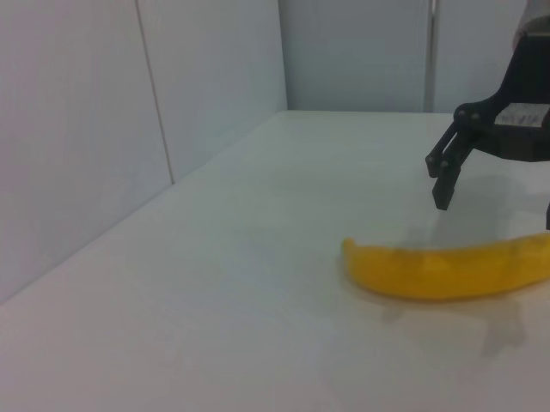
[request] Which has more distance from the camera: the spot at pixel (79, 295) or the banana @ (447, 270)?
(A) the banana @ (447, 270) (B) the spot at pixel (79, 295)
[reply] (B)
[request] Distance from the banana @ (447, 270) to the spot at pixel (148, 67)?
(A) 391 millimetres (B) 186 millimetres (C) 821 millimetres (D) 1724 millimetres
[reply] (A)
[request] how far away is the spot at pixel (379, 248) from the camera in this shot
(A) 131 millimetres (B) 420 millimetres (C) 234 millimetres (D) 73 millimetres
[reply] (B)
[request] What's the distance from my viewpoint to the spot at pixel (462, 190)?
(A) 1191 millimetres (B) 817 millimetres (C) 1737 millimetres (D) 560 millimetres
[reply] (D)
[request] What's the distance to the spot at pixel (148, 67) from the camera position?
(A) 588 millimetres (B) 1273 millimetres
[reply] (A)
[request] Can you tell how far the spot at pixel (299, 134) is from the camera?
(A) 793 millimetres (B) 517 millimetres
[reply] (A)
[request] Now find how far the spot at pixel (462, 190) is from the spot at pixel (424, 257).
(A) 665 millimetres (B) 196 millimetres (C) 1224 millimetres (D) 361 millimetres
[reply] (B)
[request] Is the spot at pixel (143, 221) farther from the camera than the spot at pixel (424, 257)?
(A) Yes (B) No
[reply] (A)
